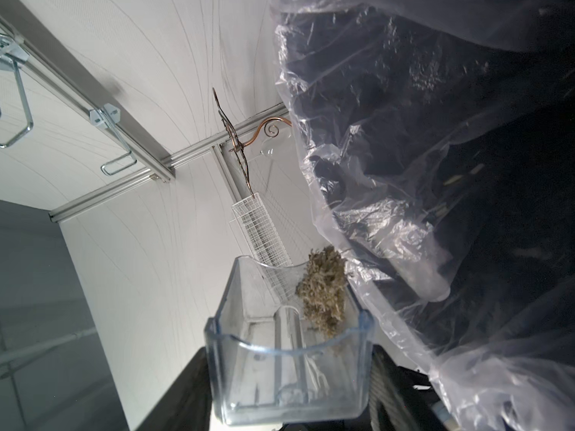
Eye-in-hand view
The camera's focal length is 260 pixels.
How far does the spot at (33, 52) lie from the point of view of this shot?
about 386 mm
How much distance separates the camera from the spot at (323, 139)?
about 214 mm
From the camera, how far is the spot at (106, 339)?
about 771 mm
